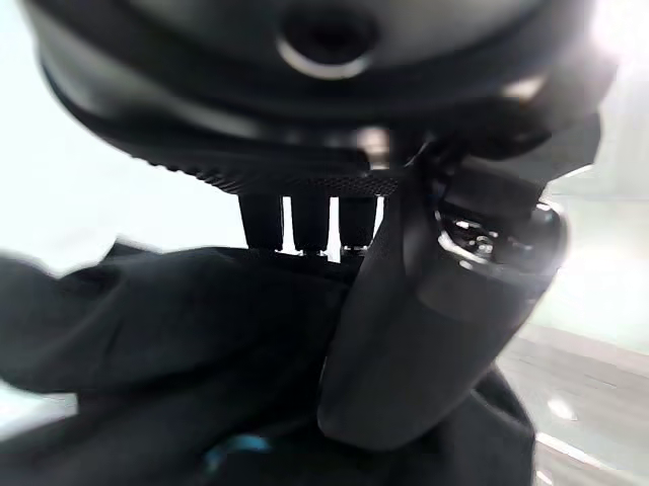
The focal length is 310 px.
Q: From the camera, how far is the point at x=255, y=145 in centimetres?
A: From the lens, the point at x=255, y=145 is about 5.9 cm away.
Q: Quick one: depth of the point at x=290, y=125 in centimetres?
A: Relative to the camera, the point at x=290, y=125 sits at a depth of 5.4 cm.
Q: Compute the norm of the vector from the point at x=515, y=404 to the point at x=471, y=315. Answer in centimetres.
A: The point at x=471, y=315 lies at a distance from the point at x=515, y=404 of about 6.4 cm.
